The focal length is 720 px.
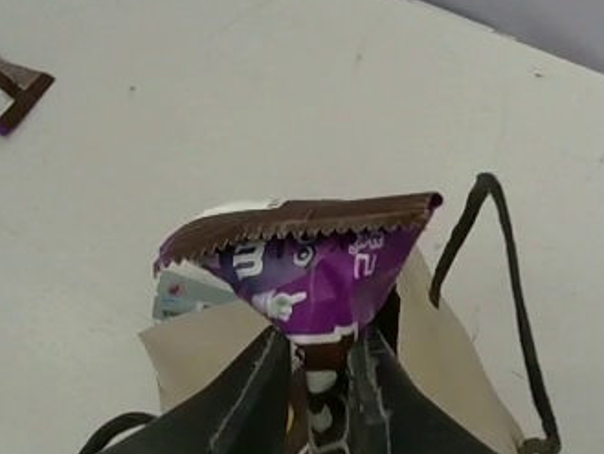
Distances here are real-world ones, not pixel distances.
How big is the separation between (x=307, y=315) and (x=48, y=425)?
0.378m

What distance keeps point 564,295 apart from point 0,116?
0.427 m

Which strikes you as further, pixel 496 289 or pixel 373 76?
pixel 373 76

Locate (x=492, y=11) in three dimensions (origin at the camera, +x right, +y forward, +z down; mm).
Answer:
(145, 544, -162)

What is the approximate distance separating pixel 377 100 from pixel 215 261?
1.364 feet

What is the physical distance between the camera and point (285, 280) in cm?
13.0

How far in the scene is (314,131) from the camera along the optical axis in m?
0.528

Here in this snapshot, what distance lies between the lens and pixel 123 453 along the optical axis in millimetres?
84

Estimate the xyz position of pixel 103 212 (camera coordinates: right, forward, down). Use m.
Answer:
(-0.140, 0.521, -0.010)

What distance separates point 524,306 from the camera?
44.6 centimetres

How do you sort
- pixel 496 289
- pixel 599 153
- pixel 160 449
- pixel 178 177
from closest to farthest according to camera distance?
1. pixel 160 449
2. pixel 496 289
3. pixel 599 153
4. pixel 178 177

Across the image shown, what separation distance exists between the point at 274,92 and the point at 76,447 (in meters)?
0.284

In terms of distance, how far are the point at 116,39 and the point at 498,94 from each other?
305mm

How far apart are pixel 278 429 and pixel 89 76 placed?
20.34 inches

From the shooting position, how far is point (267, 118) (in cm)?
53.9

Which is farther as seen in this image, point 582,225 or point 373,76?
point 373,76

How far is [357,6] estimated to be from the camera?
57.7 cm

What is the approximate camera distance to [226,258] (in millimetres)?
135

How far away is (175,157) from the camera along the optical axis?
534 mm

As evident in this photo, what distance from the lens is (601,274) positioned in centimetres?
44.8

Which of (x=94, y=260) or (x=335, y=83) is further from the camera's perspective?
(x=335, y=83)

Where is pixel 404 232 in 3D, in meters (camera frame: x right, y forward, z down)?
(0.019, 0.128, 0.001)

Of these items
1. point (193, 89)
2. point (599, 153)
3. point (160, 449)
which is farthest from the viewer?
point (193, 89)
